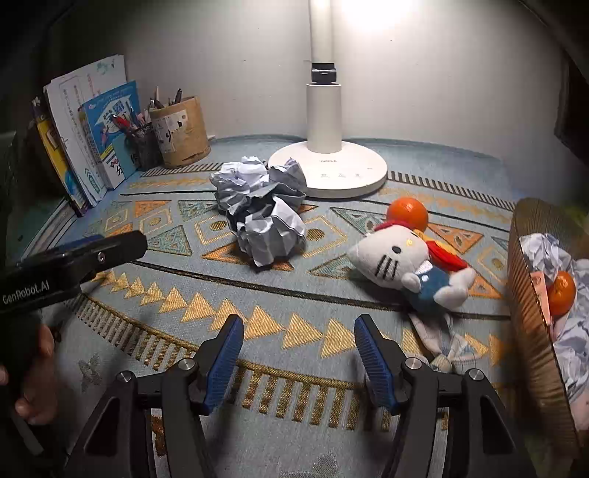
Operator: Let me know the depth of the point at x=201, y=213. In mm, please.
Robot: I'd say 243 millimeters.
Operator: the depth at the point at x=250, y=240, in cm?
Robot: 16.5 centimeters.
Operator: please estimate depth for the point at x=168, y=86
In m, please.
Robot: 0.298 meters or so.
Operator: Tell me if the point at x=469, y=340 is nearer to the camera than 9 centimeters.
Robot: Nope
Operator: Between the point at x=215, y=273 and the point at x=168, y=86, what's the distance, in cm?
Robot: Estimated: 42.6 centimeters.
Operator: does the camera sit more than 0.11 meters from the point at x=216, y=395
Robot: Nope
